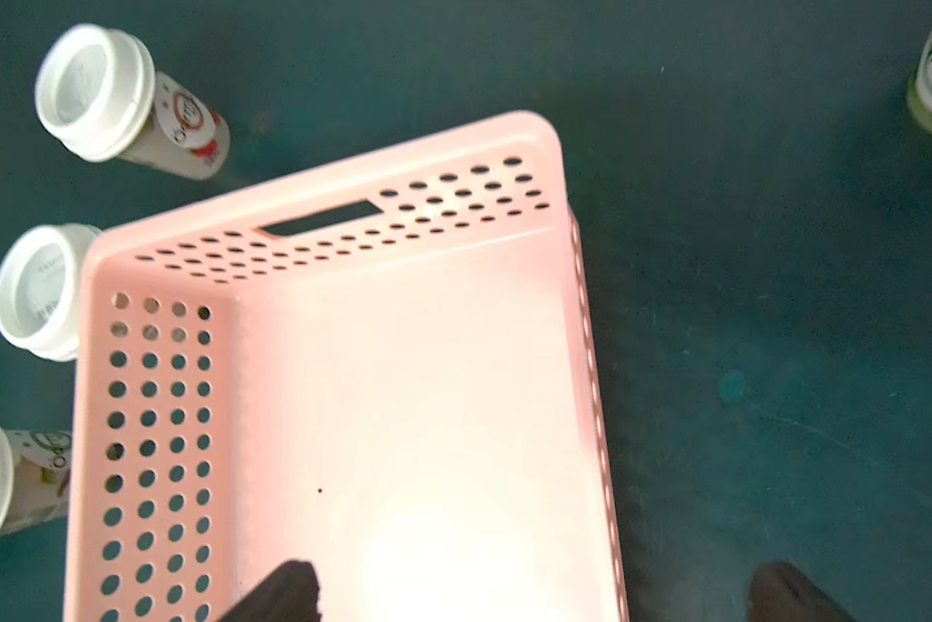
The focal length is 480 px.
In this image, should the gripper shift left or right to widen the gap between itself and the pink basket at (337,388)?
Right
After the gripper moves 40 centimetres in its pointing direction, are the fingertips short of the point level with the pink basket at (337,388)?
No
